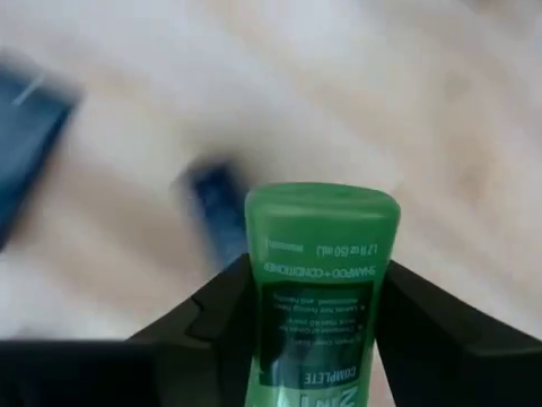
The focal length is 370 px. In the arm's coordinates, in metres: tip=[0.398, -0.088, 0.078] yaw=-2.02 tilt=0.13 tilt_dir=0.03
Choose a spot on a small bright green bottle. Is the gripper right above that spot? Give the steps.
Small bright green bottle: at (320, 282)
Where the gripper would land: (314, 267)
Error right in the picture ≈ 0.000 m
Error up in the picture ≈ 0.009 m (measured parallel to the ground, though from here the point appears below the landing spot)
Picture right, in the arm's axes = (cos(yaw), sin(yaw)) = (cos(-2.02), sin(-2.02)) = (-0.434, -0.901)
Picture up, in the arm's axes = (-sin(yaw), cos(yaw)) = (0.901, -0.434)
Move = error right × picture right + error up × picture up = 0.000 × (-0.434, -0.901) + 0.009 × (0.901, -0.434) = (0.008, -0.004) m
Target = tip + move = (0.398, -0.088) + (0.008, -0.004) = (0.406, -0.092) m
Distance to move = √(0.008² + (-0.004)²) = 0.009 m
Lined up (within 0.02 m)? 0.009 < 0.02, so yes
